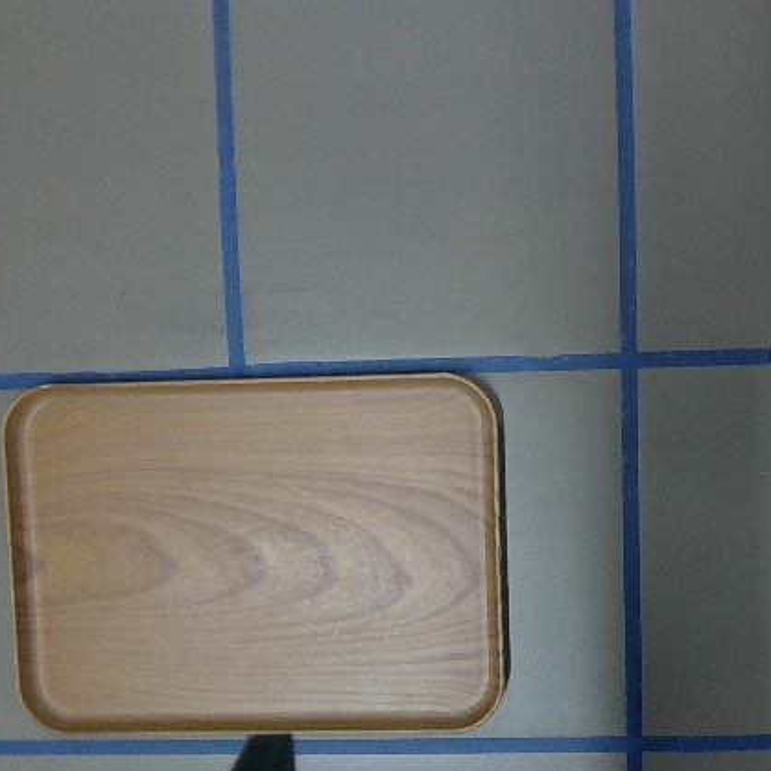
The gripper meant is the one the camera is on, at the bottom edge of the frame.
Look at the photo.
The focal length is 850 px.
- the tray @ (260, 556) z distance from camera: 0.54 metres
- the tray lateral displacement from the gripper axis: 0.15 metres to the left
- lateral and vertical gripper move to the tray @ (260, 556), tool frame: 0.15 metres to the left, then 0.05 metres down
